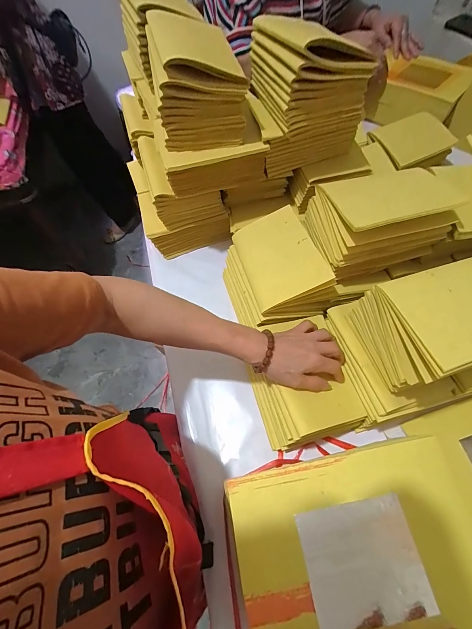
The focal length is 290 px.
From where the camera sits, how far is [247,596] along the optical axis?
25.7 cm

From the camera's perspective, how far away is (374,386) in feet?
1.246

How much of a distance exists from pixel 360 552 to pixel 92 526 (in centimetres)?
24.0

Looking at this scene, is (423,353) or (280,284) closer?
(423,353)

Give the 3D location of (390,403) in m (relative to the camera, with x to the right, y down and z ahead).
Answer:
(0.194, 0.112, 0.366)

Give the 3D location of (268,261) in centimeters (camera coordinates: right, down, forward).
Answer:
(5.1, -8.3, 45.4)

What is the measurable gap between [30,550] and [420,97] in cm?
103.7

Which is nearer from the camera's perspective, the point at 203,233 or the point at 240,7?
the point at 203,233

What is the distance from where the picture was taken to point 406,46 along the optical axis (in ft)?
2.397

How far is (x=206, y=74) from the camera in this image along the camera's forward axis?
363 millimetres

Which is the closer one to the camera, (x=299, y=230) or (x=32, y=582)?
(x=32, y=582)

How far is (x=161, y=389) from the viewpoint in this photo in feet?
4.601

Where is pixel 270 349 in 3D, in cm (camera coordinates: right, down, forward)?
(4.2, 4.3, 35.6)

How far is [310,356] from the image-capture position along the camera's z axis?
365mm

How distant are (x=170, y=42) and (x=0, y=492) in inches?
24.47

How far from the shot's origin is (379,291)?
34.0cm

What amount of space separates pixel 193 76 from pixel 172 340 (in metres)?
0.329

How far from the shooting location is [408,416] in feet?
1.439

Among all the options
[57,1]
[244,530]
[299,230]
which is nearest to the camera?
[244,530]

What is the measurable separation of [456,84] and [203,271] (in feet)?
2.441

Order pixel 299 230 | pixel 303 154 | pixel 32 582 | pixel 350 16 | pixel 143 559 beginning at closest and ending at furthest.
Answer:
1. pixel 32 582
2. pixel 143 559
3. pixel 299 230
4. pixel 303 154
5. pixel 350 16

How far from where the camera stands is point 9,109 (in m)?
1.121

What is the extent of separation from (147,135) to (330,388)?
56.9 cm
